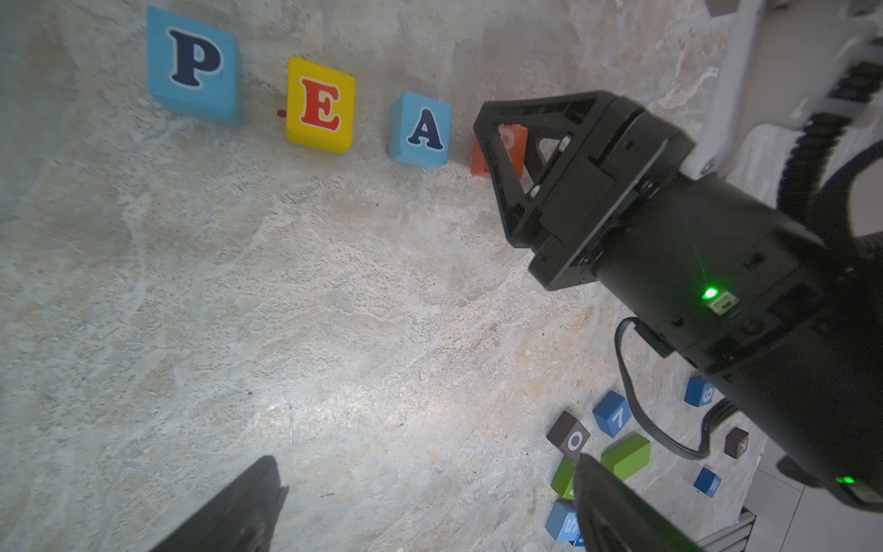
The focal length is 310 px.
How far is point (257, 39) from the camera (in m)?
0.139
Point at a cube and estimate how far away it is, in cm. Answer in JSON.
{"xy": [320, 117], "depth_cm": 14.0}
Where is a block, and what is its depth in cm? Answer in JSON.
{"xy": [191, 52], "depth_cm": 11.8}
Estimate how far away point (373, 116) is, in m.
0.165
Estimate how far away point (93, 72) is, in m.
0.119
